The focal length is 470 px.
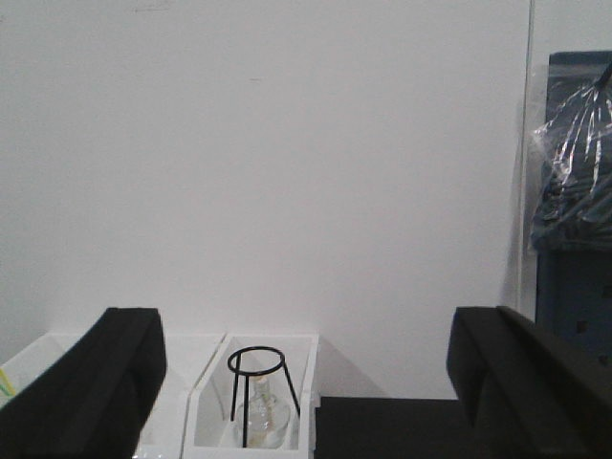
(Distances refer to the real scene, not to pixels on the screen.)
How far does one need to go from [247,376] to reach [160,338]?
55.4 cm

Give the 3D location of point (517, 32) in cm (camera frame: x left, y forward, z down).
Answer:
(-30.3, 68.5, -26.2)

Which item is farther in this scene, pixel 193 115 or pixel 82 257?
pixel 82 257

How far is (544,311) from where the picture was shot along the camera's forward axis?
72.8cm

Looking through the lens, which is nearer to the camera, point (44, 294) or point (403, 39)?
point (403, 39)

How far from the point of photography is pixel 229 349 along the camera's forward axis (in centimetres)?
76.7

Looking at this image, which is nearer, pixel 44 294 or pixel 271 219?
pixel 271 219

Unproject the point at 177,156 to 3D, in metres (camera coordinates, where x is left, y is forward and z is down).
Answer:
(0.205, 0.756, -0.093)

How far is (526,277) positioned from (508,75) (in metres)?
0.308

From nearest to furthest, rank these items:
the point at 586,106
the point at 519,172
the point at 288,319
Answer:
the point at 586,106, the point at 519,172, the point at 288,319

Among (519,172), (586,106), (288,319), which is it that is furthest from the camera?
(288,319)

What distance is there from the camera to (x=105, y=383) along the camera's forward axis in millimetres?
86

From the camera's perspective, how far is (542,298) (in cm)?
72.7

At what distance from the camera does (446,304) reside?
0.769 meters

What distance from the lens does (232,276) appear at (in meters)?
0.789

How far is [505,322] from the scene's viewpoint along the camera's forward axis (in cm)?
10.7

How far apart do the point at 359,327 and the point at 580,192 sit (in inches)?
15.14

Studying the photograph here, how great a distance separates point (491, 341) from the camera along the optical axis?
10.0cm

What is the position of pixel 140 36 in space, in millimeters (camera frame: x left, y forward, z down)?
(251, 722, -269)

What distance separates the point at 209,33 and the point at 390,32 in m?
0.268

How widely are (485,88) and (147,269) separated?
0.606 metres

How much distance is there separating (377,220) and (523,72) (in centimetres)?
30.3

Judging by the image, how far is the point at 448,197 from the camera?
0.738m
